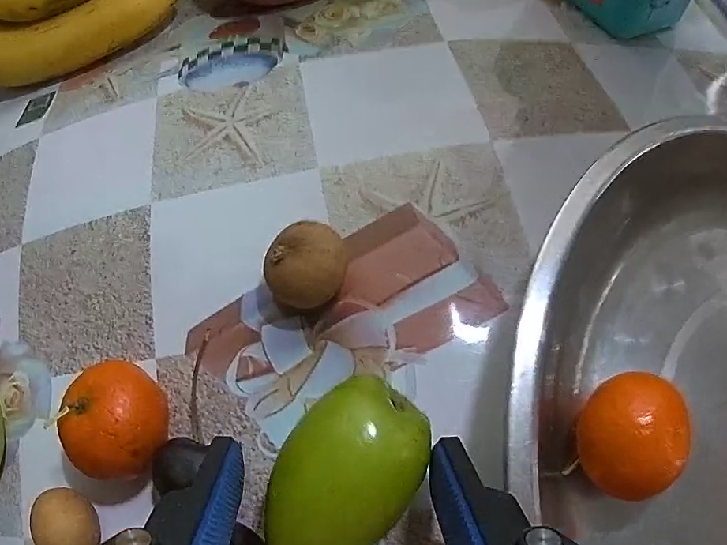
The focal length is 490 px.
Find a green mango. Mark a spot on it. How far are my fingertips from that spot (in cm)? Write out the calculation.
Where the fingertips would meet: pixel (335, 458), depth ≈ 12.9 cm
Green mango: pixel (349, 467), depth ≈ 11.1 cm
Ahead = object depth - fingertip depth = 11.1 - 12.9 = -1.8 cm
Right of the fingertips ≈ 0.3 cm
Down from the fingertips ≈ -0.3 cm
Distance = √(ahead² + right² + down²) = √((-1.8)² + 0.3² + (-0.3)²) = 1.8 cm
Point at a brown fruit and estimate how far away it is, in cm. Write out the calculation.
Pixel: (305, 261)
Edge pixels: (292, 307), (317, 222)
Apparent size = √((317 - 292)² + (307 - 222)²) = 89 px
True size ≈ 2.7 cm
Depth = focal length · true size / apparent size = 490 · 2.7 / 89 = 14.9 cm
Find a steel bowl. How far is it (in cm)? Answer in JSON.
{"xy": [704, 257], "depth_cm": 14.6}
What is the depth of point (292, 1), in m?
0.208
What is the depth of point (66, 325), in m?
0.169
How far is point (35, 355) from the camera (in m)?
0.168
